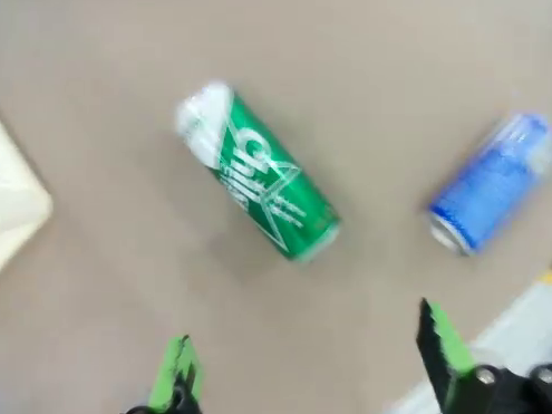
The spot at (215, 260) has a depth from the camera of 12.5 in.
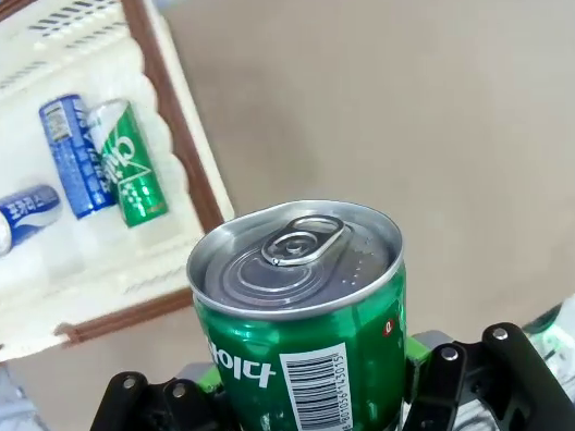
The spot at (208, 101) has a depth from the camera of 16.7 in.
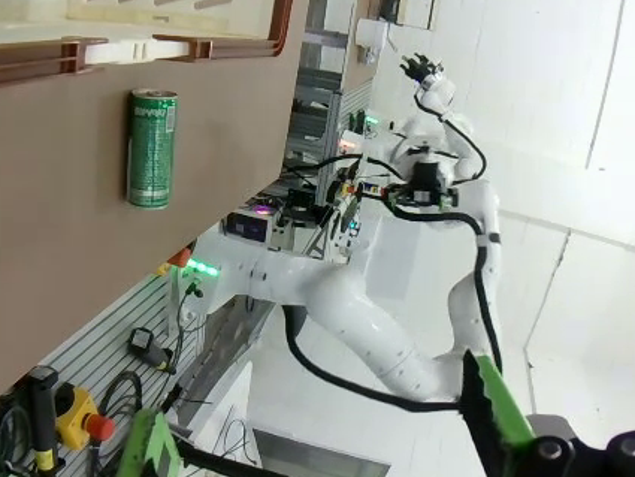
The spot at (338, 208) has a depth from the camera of 122.2 in.
